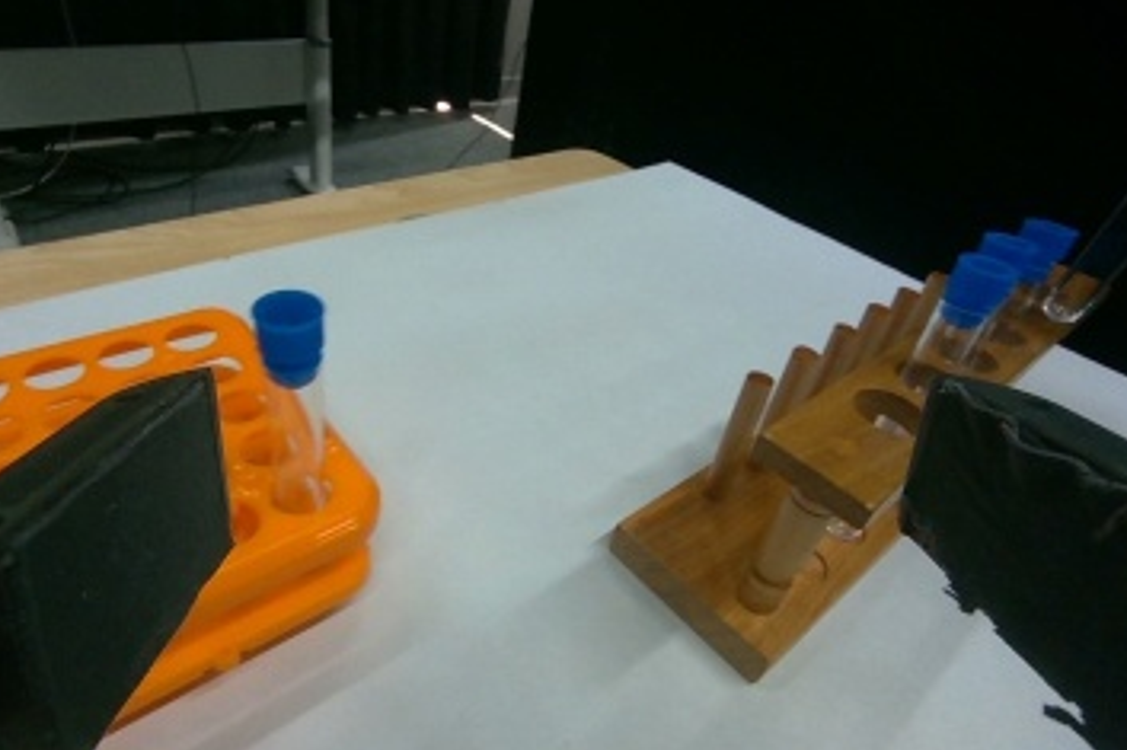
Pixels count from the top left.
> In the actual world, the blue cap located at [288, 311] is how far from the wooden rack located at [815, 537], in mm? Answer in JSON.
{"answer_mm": 164}
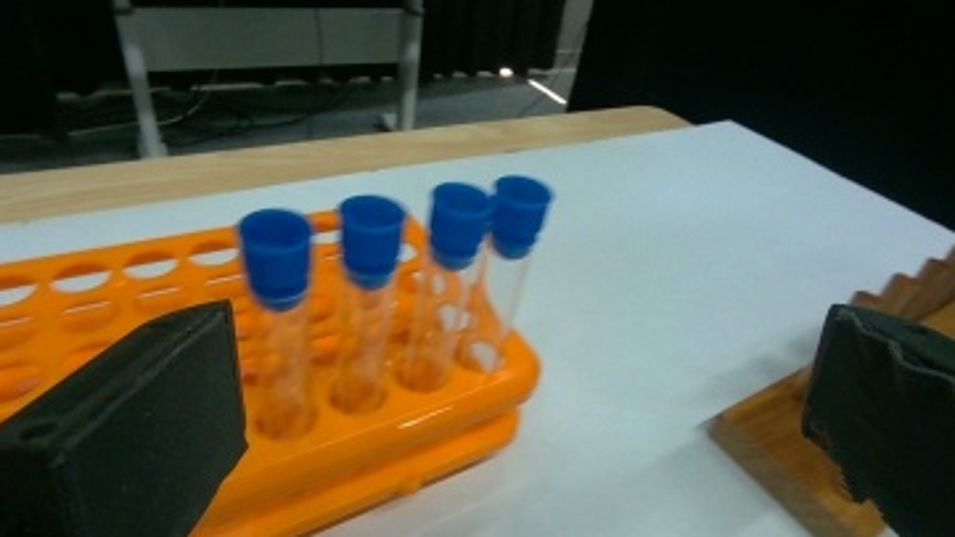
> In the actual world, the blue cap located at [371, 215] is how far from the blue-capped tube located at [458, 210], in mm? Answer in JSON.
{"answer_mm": 22}
